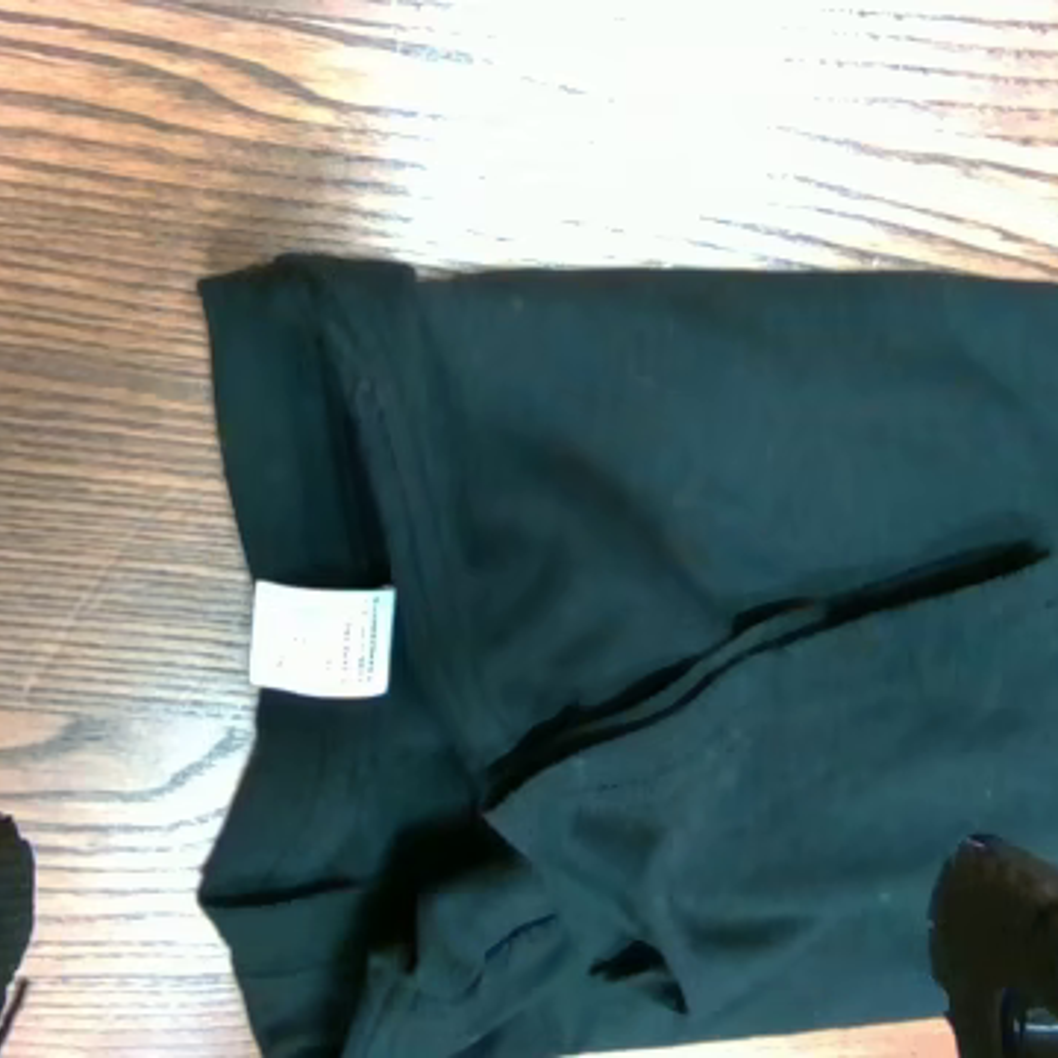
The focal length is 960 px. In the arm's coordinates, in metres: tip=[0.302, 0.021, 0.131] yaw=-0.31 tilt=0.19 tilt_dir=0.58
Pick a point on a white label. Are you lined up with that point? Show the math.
White label: pixel (318, 630)
Where the gripper would land: (416, 503)
Error right in the image ≈ -0.022 m
Error up in the image ≈ -0.028 m
Image right, in the arm's axes = (cos(yaw), sin(yaw)) = (cos(-0.31), sin(-0.31)) = (0.952, -0.305)
Image up, in the arm's axes = (-sin(yaw), cos(yaw)) = (0.305, 0.952)
Move = error right × image right + error up × image up = -0.022 × (0.952, -0.305) + (-0.028) × (0.305, 0.952) = (-0.029, -0.020) m
Goal = tip + move = (0.302, 0.021) + (-0.029, -0.020) = (0.273, 0.001) m
Distance to move = √((-0.029)² + (-0.020)²) = 0.035 m
Lined up (within 0.02 m)? 0.035 ≥ 0.02, so no
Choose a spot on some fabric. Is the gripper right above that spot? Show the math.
Fabric: pixel (891, 562)
Where the gripper would land: (416, 503)
Error right in the image ≈ 0.125 m
Error up in the image ≈ -0.022 m
Image right, in the arm's axes = (cos(yaw), sin(yaw)) = (cos(-0.31), sin(-0.31)) = (0.952, -0.305)
Image up, in the arm's axes = (-sin(yaw), cos(yaw)) = (0.305, 0.952)
Move = error right × image right + error up × image up = 0.125 × (0.952, -0.305) + (-0.022) × (0.305, 0.952) = (0.112, -0.059) m
Goal = tip + move = (0.302, 0.021) + (0.112, -0.059) = (0.414, -0.038) m
Distance to move = √(0.112² + (-0.059)²) = 0.127 m
Lined up (within 0.02 m)? 0.127 ≥ 0.02, so no
